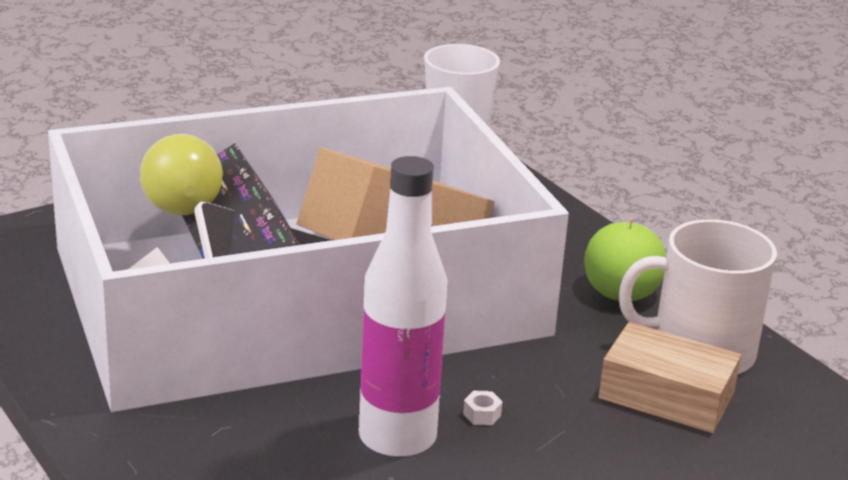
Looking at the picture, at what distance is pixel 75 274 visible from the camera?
1257 mm

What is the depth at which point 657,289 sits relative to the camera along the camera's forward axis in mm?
1357

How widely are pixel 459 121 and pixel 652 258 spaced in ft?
0.860

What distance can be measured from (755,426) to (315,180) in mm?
413

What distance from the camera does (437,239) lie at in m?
1.188

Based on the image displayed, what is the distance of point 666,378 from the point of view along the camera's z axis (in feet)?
3.836

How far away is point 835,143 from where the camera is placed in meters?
3.513

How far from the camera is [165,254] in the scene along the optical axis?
1360 millimetres

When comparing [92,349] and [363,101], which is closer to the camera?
[92,349]

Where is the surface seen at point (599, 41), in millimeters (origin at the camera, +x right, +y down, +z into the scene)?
(470, -531, 3990)

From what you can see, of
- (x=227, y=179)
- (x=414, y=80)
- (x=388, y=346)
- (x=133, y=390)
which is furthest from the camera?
(x=414, y=80)

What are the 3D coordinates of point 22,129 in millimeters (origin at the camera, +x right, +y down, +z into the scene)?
(-903, -248, 3352)

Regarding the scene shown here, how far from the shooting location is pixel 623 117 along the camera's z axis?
3.577 metres

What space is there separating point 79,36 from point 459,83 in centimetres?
253.7

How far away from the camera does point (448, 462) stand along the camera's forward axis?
1.123m

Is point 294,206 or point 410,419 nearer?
point 410,419

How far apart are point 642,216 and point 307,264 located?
2070mm
